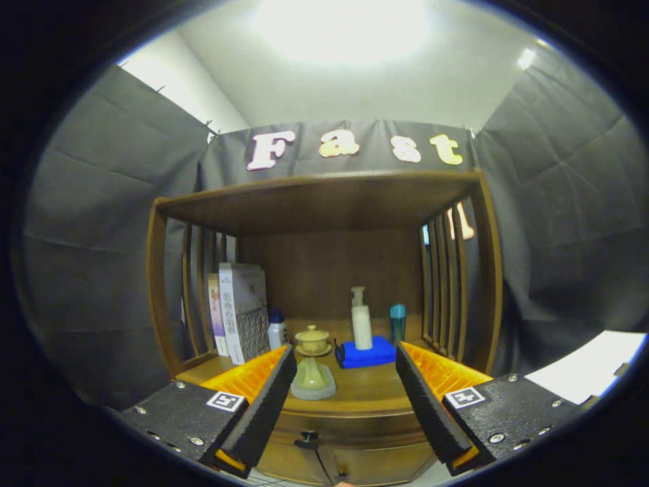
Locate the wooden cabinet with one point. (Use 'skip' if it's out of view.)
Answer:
column 323, row 203
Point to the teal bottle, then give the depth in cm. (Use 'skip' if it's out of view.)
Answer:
column 397, row 322, 46.5 centimeters
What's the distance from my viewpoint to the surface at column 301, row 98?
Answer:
around 186.3 centimeters
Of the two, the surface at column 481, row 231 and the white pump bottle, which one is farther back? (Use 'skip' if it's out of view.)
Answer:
the white pump bottle
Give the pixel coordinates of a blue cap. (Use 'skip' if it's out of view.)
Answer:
column 276, row 316
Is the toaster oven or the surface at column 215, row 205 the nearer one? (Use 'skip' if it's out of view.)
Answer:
skip
